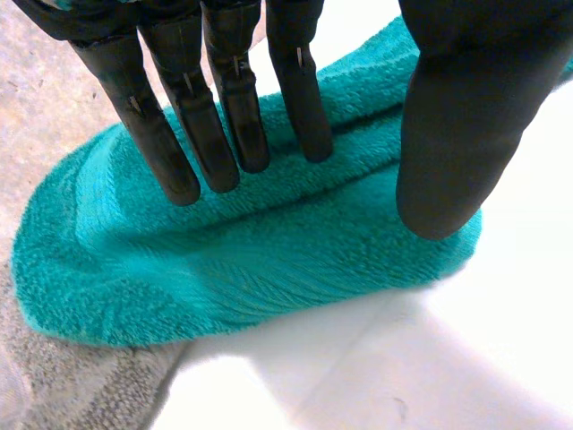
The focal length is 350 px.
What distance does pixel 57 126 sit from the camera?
511 millimetres

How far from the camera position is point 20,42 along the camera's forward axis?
46.5 centimetres

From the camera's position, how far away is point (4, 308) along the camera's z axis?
21.0 cm

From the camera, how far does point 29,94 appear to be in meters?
0.485

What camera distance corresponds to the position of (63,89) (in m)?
0.504

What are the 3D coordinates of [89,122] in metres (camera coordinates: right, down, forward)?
(-0.302, -0.146, 0.531)

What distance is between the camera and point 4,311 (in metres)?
0.208

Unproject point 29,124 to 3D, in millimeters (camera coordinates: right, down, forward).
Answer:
(-366, -132, 494)

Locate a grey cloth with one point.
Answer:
[54,386]

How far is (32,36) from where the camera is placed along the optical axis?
0.470 m

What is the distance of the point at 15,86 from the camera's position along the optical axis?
47.5 cm
